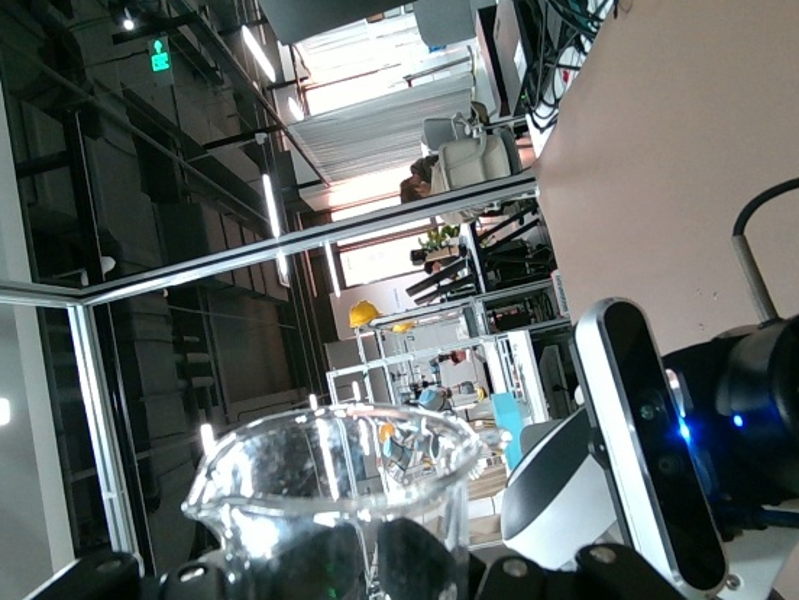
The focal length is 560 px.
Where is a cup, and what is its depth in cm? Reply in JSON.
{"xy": [335, 506], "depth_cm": 9.5}
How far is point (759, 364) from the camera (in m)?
0.18
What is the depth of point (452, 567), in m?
0.10
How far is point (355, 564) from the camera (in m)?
0.10
